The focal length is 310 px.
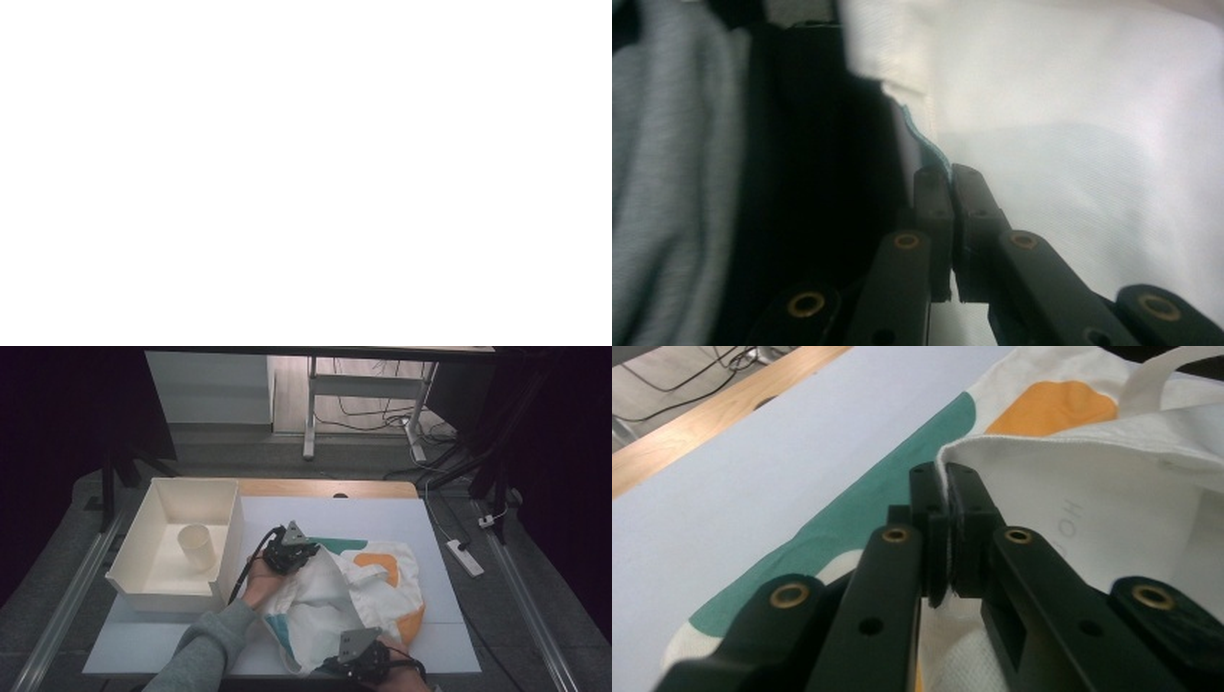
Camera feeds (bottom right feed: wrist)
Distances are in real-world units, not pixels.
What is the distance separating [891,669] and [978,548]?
49 millimetres

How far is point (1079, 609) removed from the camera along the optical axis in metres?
0.057

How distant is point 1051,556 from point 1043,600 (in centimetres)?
1.7

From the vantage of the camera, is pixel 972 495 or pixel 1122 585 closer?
pixel 1122 585

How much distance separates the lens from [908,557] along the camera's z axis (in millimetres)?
74

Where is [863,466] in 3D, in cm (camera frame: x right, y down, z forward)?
(-4.6, -4.5, 26.4)

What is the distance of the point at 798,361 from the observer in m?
0.411

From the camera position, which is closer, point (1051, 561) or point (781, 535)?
point (1051, 561)

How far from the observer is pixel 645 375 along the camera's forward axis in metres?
1.602

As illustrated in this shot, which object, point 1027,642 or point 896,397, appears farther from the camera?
point 896,397

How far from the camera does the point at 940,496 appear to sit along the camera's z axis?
10.0 cm

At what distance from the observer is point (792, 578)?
68 millimetres

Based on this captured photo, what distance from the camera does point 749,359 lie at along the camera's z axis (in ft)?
5.519

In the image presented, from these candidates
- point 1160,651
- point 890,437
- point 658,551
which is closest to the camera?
point 1160,651

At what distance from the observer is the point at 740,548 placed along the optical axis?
0.222m

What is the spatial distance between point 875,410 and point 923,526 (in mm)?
247

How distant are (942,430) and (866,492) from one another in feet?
0.290

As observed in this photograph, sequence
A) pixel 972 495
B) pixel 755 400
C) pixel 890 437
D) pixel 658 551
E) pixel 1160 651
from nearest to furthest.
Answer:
pixel 1160 651, pixel 972 495, pixel 658 551, pixel 890 437, pixel 755 400

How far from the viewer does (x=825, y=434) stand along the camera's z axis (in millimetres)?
291

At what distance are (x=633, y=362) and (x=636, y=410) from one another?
18.34 inches

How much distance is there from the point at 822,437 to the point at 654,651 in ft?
0.647

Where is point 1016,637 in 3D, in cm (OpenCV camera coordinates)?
(2.4, 2.8, 7.5)

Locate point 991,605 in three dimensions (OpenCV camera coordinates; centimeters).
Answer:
(2.0, 2.3, 8.5)
